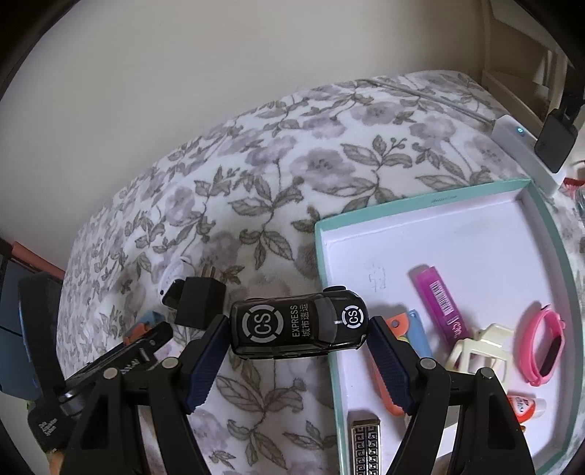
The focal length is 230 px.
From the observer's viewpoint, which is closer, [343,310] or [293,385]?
[343,310]

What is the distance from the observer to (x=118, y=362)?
0.099 metres

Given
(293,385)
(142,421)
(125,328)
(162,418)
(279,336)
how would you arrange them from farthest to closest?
(125,328)
(142,421)
(293,385)
(279,336)
(162,418)

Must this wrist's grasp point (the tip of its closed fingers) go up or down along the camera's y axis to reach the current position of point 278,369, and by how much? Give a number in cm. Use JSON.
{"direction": "down", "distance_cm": 5.7}

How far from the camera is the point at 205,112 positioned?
34.7cm

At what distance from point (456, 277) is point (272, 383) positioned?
174mm

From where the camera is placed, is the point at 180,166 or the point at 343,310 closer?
the point at 343,310

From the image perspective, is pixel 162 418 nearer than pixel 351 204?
Yes

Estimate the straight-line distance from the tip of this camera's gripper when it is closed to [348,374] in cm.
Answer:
6.8

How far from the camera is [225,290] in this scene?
0.216 metres

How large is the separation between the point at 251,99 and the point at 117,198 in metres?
0.425

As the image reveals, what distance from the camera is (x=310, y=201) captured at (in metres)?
0.222

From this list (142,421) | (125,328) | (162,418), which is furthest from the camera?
(125,328)

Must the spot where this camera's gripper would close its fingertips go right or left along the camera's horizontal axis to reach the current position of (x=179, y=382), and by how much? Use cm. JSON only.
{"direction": "left", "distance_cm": 4.1}

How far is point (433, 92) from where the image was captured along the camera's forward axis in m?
0.230

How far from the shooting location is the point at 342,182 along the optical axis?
215 mm

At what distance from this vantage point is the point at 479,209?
0.509 feet

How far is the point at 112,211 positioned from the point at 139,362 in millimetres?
511

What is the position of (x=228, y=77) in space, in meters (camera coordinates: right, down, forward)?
(-0.123, -0.323, 0.294)

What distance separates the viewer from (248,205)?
247 mm

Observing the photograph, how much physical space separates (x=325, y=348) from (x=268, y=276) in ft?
0.407

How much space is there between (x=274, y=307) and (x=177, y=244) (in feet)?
0.751

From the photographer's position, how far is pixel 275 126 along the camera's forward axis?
0.295 meters

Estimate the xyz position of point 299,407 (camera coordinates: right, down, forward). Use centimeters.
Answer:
(0.2, 12.2, 15.3)

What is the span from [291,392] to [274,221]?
0.163 meters

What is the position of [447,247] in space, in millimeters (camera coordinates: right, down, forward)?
(126, -9, 157)

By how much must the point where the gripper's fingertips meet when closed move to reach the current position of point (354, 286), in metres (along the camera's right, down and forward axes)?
(0.045, -0.013, 0.045)
